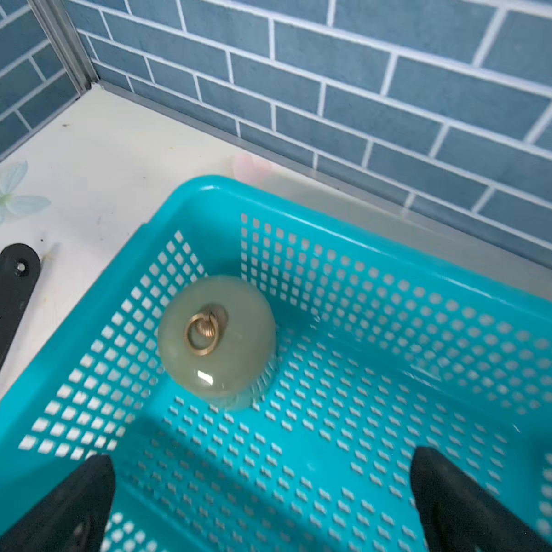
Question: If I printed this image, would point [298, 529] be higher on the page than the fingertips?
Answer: No.

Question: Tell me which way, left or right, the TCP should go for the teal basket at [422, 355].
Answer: The teal basket at [422, 355]? right.

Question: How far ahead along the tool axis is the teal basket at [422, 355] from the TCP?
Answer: Something like 0.142 metres.

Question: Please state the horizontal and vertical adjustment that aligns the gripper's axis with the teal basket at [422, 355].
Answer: The gripper should go 0.134 metres to the right and 0.074 metres down.

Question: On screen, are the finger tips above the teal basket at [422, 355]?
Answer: No.

